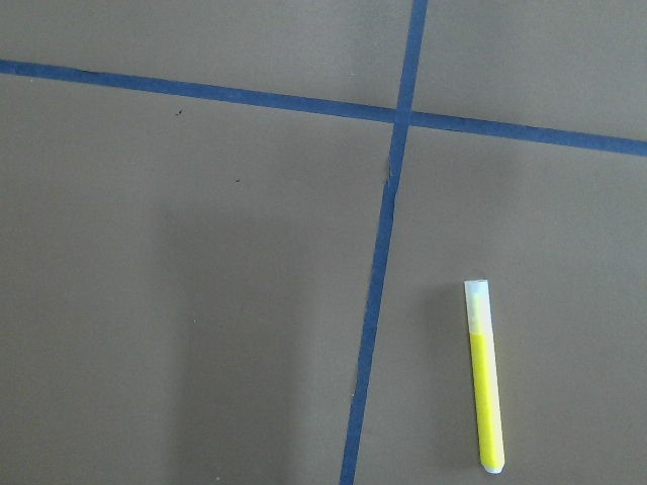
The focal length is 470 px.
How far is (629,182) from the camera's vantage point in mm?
321

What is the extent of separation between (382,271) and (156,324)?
6.68 inches

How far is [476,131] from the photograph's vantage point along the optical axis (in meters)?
0.326

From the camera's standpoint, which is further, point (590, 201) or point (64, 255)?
point (64, 255)

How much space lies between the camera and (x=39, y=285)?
0.347 meters

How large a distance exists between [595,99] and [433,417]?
0.249 meters

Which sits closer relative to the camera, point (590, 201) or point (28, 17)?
point (590, 201)

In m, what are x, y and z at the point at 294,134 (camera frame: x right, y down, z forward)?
(-0.021, -0.076, 0.334)

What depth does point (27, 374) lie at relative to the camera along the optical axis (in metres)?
0.349

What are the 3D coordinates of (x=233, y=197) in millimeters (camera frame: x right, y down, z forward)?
(-66, -31, 338)

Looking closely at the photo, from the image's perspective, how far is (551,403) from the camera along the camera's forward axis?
1.071 ft

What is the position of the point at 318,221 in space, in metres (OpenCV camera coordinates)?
(-0.004, -0.014, 0.334)

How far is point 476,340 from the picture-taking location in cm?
32.6

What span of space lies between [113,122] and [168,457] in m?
0.249

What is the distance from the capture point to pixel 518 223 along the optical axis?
32.6cm

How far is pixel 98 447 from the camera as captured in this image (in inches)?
13.64

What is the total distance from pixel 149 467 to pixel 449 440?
0.220 meters

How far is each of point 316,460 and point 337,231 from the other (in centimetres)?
16.6

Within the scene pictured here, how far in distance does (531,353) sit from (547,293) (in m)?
0.043

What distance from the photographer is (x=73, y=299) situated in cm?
34.6
